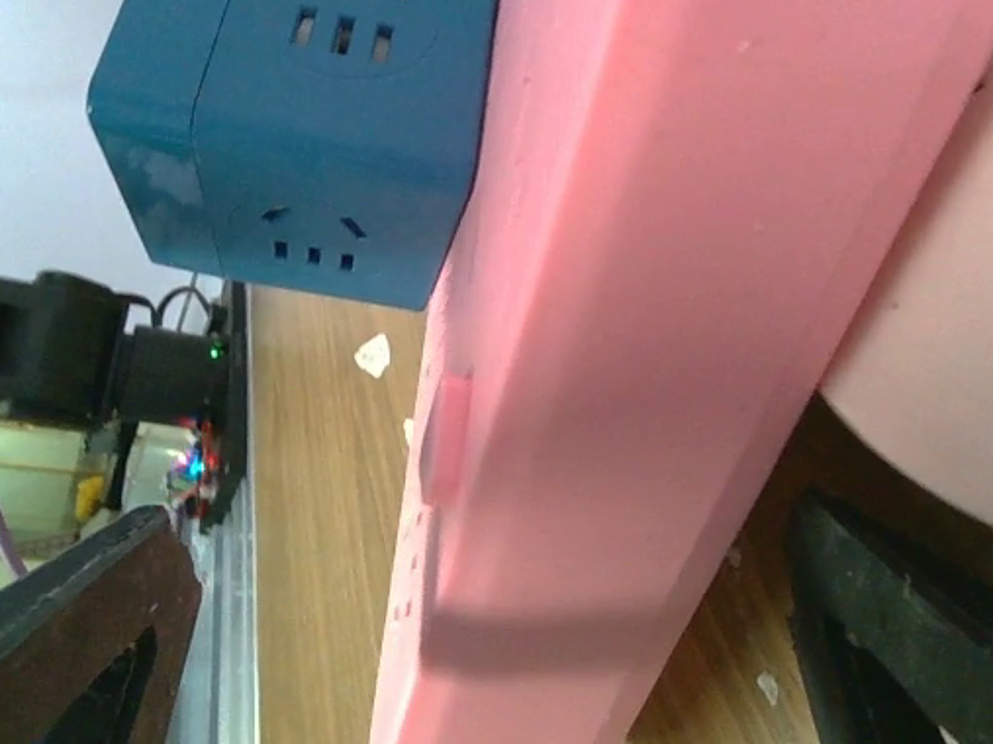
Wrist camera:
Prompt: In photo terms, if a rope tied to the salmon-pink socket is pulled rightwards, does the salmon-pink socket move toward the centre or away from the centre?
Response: away from the centre

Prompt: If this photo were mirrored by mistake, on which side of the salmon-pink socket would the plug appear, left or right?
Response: right

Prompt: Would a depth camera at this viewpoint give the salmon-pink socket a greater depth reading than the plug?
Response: no

